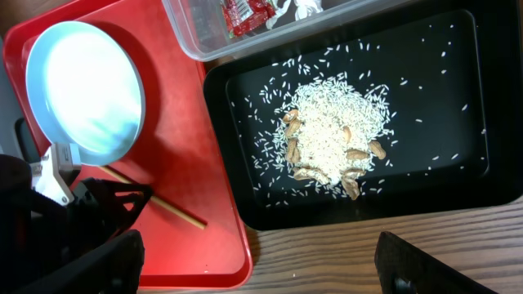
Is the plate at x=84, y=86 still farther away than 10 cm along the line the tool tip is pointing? yes
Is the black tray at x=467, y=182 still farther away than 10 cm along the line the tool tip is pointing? yes
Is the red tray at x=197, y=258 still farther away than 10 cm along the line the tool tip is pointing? yes
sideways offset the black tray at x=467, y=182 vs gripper Something like 212 mm right.
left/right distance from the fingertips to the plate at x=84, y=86 From here, 238 mm left.
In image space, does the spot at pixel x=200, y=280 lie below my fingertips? Yes.
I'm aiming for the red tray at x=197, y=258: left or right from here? Left!
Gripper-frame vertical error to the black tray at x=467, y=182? It's 74 mm down.
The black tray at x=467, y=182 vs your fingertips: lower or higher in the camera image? In the camera image, the black tray at x=467, y=182 appears higher than the fingertips.
